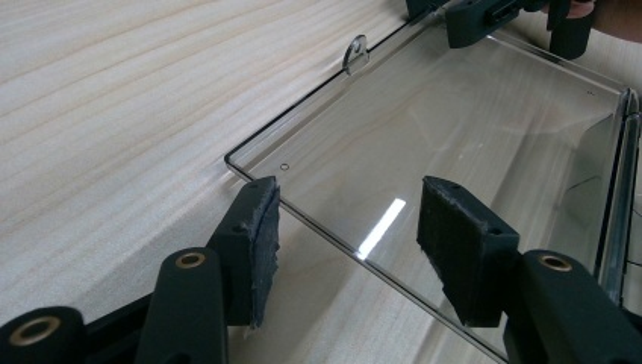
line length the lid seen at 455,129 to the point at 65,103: 182 mm
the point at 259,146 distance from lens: 140 mm
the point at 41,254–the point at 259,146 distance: 80 mm
